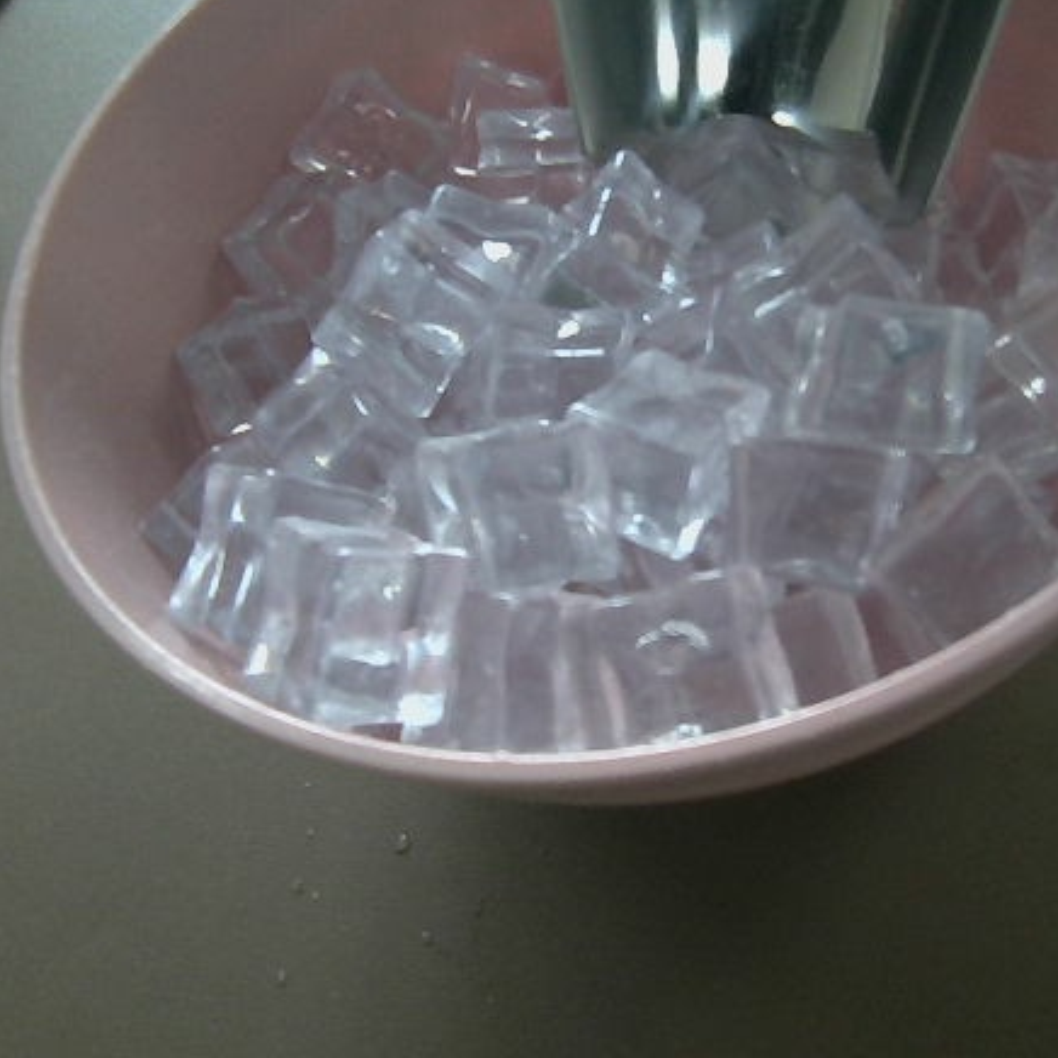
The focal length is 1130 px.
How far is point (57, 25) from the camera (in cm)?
40.0
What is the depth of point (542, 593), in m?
0.170
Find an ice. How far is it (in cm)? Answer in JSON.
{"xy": [894, 367], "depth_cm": 18.0}
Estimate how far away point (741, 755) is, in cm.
13.5
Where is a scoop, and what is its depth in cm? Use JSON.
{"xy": [816, 13], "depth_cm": 20.3}
